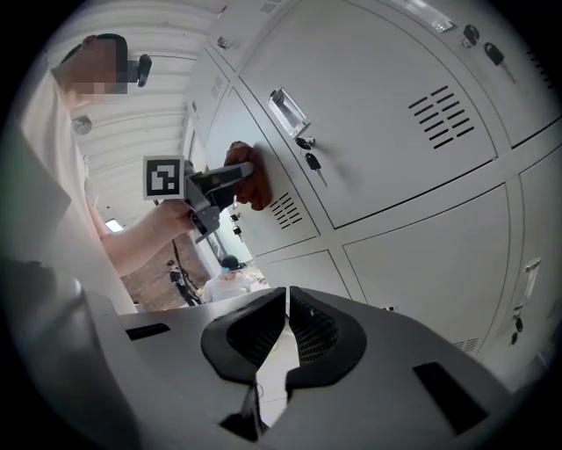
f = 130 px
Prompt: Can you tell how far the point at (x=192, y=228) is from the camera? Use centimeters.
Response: Its depth is about 21.6 cm.

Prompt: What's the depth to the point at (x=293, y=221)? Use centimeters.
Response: Approximately 26.6 cm.

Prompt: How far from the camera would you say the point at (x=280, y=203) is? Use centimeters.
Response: I'd estimate 27.1 cm.

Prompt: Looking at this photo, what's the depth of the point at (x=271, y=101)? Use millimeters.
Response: 197 mm.

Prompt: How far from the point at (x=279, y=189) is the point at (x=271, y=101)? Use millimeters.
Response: approx 173 mm

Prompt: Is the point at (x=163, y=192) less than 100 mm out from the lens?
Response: Nope.

